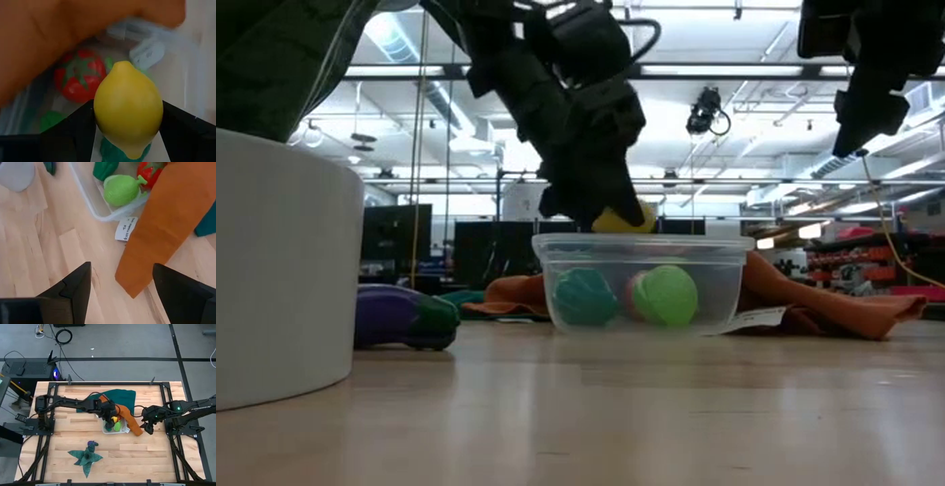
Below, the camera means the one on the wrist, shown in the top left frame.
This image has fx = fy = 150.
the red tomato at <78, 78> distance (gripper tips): 5.6 centimeters
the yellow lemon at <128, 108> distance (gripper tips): 3.2 centimeters
